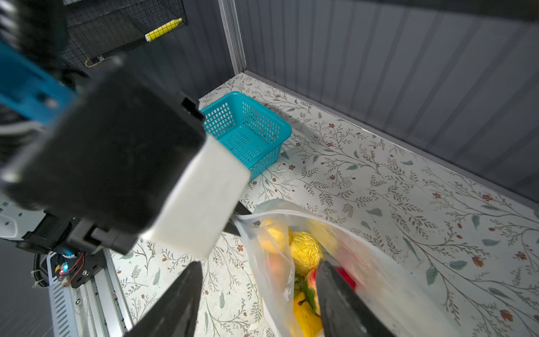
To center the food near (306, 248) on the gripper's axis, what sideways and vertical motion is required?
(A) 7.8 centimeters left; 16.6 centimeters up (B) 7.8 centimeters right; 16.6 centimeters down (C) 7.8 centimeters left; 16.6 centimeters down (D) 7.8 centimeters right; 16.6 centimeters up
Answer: (B) 7.8 centimeters right; 16.6 centimeters down
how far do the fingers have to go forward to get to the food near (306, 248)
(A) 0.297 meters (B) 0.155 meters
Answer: (B) 0.155 meters
